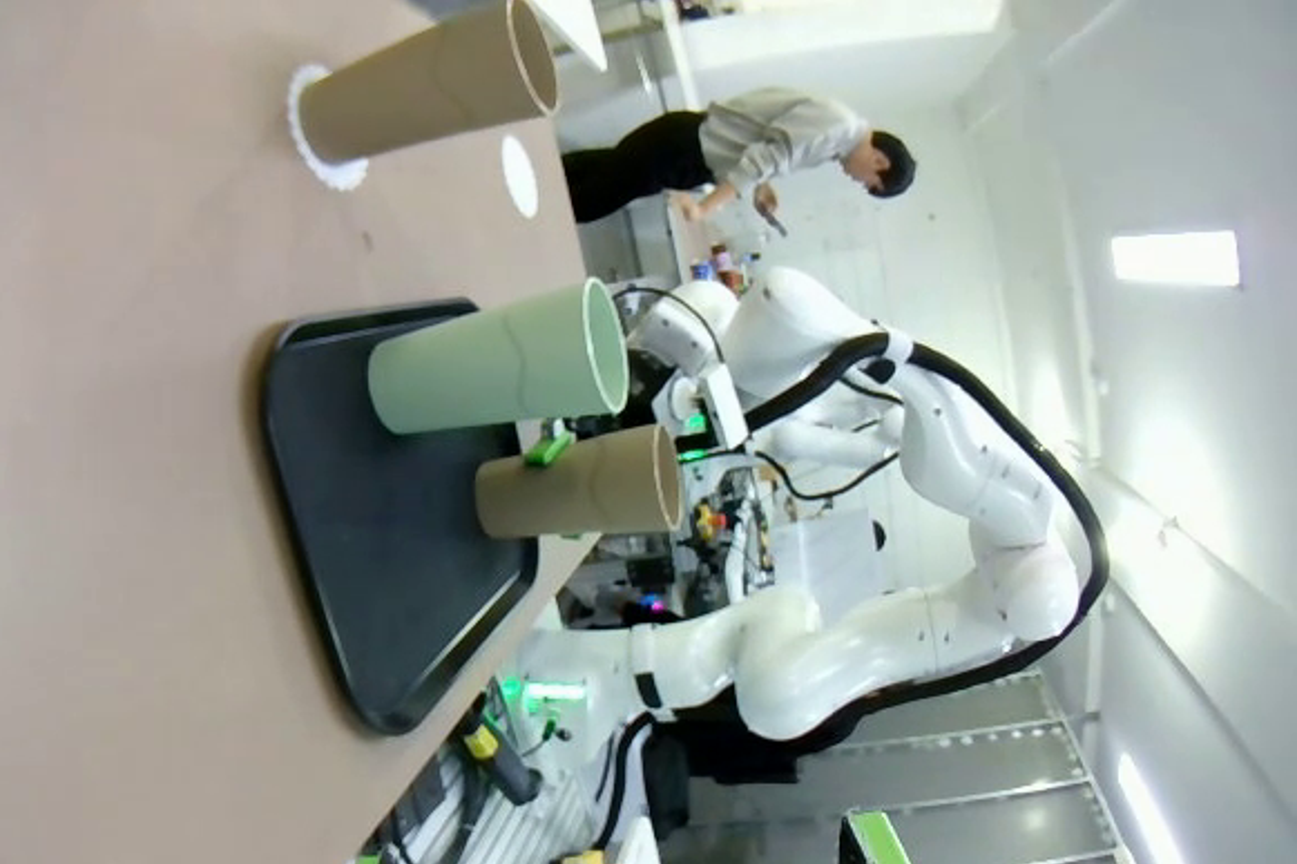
Taking its longest dimension, the mint cup located at (545, 356) measures about 17.4 cm.
In the comparison between the black tray located at (411, 588) and the mint cup located at (545, 356), the closer to the camera is the mint cup.
The true width of the mint cup located at (545, 356) is 7.3 cm.
